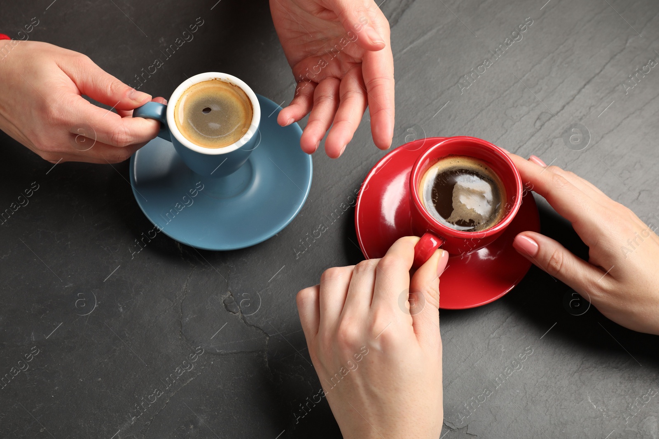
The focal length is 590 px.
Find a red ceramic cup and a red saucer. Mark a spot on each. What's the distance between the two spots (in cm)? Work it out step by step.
Red ceramic cup: pixel (445, 232), depth ≈ 35.2 cm
Red saucer: pixel (459, 270), depth ≈ 39.6 cm
Gap across the image ≈ 3.2 cm
Depth gap = 39.6 − 35.2 = 4.4 cm
Total distance = √(gap across the image² + depth gap²) = √(3.2² + 4.4²) = 5.4 cm
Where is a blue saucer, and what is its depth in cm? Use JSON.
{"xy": [226, 196], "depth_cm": 41.4}
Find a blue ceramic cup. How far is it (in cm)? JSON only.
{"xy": [201, 153], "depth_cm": 35.5}
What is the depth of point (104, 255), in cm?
42.5
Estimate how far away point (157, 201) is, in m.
0.401
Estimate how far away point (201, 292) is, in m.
0.423
